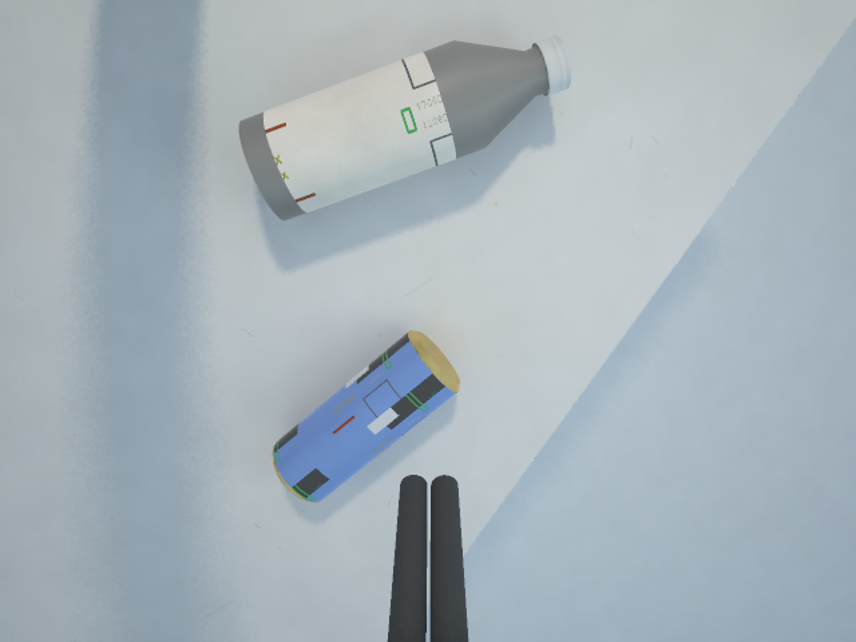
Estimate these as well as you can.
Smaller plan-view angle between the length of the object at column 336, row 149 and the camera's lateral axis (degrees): 19
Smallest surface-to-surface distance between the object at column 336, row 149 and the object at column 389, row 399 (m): 0.095
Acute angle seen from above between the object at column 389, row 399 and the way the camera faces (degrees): 54
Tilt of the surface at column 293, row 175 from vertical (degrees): 71
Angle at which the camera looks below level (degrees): 75
